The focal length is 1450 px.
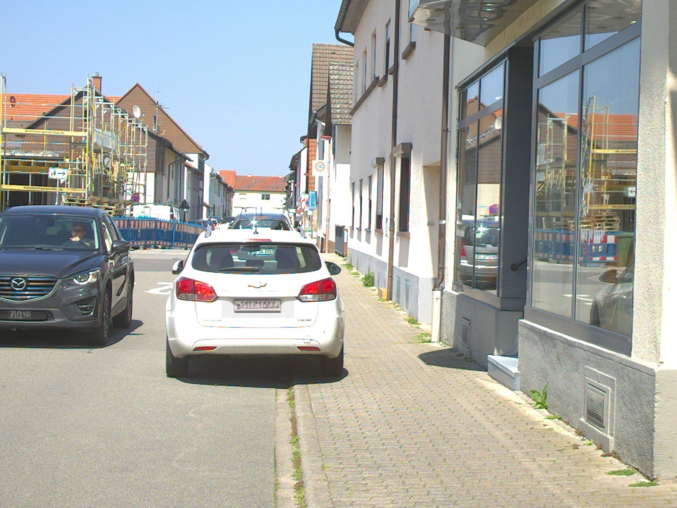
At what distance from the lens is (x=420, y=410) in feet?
39.6

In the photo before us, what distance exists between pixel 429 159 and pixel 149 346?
7.34m

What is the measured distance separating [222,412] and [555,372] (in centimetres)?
276

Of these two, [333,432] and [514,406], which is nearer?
[333,432]

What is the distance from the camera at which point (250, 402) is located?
42.2ft

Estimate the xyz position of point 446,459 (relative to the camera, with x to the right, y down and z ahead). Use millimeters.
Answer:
(712, 1344, 9558)

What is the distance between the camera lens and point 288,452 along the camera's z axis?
10115mm

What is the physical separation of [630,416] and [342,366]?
5.56 m

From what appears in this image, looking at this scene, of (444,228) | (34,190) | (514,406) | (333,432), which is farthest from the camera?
(34,190)

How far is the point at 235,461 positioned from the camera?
381 inches

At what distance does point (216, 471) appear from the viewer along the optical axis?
9260 mm

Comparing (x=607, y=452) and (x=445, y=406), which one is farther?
(x=445, y=406)

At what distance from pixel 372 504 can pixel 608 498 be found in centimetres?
132

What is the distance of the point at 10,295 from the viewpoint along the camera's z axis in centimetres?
1723

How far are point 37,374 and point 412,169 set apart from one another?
42.0 feet

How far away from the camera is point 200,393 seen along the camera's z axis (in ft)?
43.8

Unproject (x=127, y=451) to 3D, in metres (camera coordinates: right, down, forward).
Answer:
(-1.44, 1.34, 9.93)

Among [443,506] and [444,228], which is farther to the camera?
[444,228]

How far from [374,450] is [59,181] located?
46.4 metres

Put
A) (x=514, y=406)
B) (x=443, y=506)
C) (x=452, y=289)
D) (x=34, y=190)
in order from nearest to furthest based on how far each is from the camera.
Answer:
(x=443, y=506) < (x=514, y=406) < (x=452, y=289) < (x=34, y=190)

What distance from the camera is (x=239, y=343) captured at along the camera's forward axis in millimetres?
13725

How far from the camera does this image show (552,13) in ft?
41.0

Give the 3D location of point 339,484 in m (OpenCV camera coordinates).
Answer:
(0.00, 1.38, 8.76)
